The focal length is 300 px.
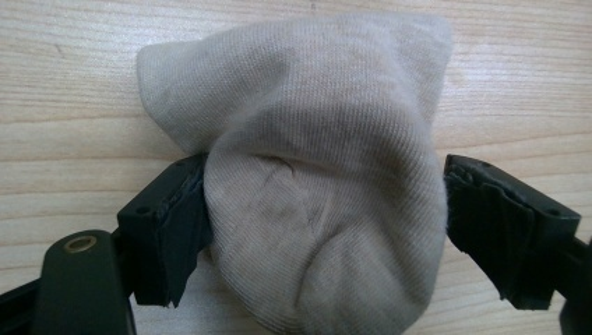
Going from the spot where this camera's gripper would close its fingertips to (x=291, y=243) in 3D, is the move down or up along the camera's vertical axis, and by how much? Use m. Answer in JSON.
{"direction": "down", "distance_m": 0.018}

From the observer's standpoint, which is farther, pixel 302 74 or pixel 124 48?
pixel 124 48

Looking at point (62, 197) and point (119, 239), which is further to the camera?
point (62, 197)

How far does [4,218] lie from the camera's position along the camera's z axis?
95mm

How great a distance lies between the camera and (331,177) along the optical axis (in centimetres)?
7.7

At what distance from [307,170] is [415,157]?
0.085ft

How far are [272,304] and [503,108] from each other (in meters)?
0.112

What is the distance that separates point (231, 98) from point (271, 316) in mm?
57

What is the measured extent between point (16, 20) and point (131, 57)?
33mm

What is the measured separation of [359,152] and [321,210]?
1.8 centimetres

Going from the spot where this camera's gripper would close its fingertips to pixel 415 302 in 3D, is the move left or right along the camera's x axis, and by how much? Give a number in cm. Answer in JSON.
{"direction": "right", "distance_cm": 1.9}

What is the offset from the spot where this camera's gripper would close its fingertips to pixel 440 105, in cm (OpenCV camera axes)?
(4.5, -2.5, 0.2)

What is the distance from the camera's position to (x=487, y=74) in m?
0.115

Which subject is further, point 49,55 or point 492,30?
point 492,30

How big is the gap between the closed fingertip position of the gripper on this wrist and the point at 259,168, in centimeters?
3.8

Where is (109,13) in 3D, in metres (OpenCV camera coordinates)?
(-0.059, -0.049, 0.094)

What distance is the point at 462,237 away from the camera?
8.4 cm

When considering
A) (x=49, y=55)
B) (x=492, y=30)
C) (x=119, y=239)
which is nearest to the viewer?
(x=119, y=239)

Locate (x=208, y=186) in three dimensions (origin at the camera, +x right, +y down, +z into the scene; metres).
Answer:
(-0.023, 0.005, 0.080)

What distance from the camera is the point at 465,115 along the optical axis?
116 millimetres

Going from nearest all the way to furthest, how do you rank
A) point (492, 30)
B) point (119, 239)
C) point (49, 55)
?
point (119, 239) < point (49, 55) < point (492, 30)

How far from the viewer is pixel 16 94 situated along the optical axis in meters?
0.093

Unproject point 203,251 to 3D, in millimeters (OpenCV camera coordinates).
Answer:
(-30, 27, 98)

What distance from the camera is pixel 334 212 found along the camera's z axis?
3.08 inches

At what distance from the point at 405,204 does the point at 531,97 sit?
9.1 cm

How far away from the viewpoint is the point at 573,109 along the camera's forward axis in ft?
0.401

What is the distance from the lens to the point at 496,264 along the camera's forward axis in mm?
73
